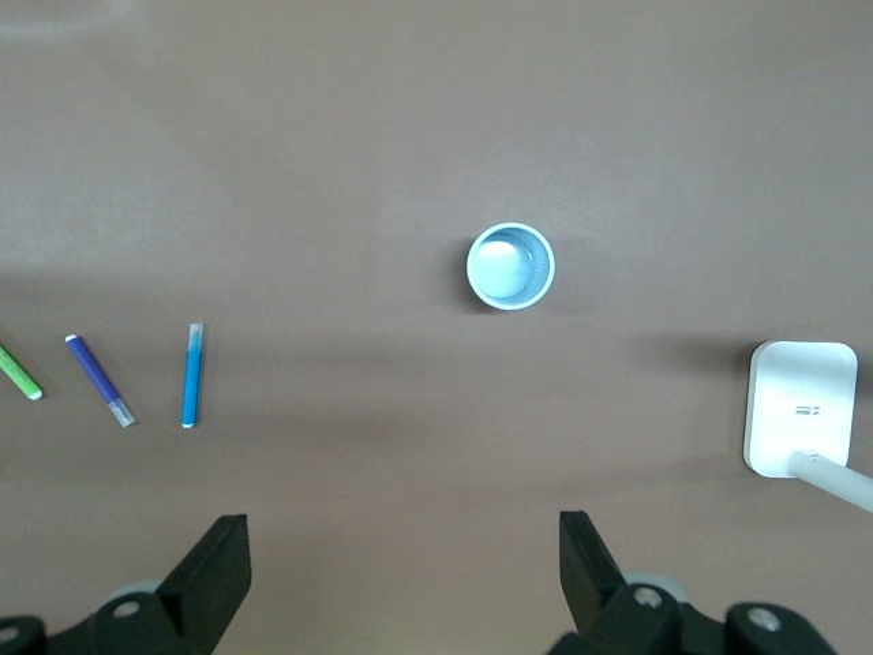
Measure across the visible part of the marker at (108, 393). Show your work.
True span ~ 13.1 cm
Opposite edges: (70, 336), (130, 424)
Span in the image = sqrt((130 - 70)**2 + (424 - 336)**2) = 107 px
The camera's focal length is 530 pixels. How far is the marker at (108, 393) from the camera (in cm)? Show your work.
Distance = focal length * true span / span in the image = 530 * 13.1 / 107 = 64.9 cm
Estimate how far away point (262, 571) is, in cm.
69.0
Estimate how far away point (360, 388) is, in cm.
66.0
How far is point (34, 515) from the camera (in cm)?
69.1
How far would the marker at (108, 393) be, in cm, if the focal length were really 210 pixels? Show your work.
Distance = focal length * true span / span in the image = 210 * 13.1 / 107 = 25.7 cm
